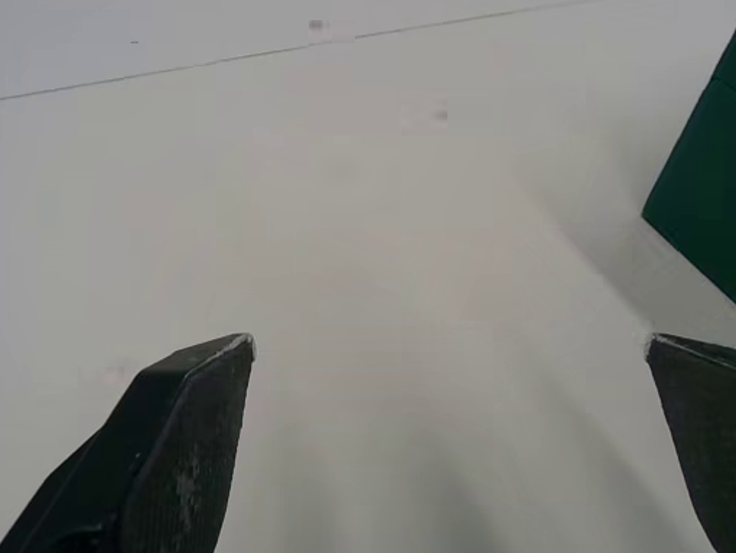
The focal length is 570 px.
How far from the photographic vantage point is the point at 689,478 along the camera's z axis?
3.29 inches

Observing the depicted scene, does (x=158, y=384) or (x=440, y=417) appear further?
(x=440, y=417)

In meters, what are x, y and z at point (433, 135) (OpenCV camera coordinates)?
(0.028, -0.060, 0.244)

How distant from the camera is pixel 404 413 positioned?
0.507 feet

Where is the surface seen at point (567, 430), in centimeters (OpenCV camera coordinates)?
(5.5, 4.2, 15.1)

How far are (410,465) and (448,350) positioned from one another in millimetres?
38

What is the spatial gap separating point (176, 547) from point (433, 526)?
0.084 m

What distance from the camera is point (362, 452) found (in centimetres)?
14.6

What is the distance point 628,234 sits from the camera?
0.692 ft

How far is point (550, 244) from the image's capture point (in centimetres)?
20.5

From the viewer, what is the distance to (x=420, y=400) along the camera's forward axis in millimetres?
157

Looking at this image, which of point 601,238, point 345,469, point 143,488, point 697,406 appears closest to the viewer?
point 143,488

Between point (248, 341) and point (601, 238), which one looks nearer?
point (248, 341)

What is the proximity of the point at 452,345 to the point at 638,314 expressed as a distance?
0.068 metres

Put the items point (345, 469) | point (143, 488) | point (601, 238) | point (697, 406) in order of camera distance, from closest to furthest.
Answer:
point (143, 488) → point (697, 406) → point (345, 469) → point (601, 238)

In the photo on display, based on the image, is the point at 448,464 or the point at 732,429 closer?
the point at 732,429

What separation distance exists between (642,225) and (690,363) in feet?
0.483

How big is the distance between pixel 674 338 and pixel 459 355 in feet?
0.266

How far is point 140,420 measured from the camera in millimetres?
66

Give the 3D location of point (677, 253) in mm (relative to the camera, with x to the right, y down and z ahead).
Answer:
(116, -9, 205)

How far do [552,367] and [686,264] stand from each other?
7.8 cm

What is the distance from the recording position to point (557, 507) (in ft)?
0.450

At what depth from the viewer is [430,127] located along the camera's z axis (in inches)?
9.75
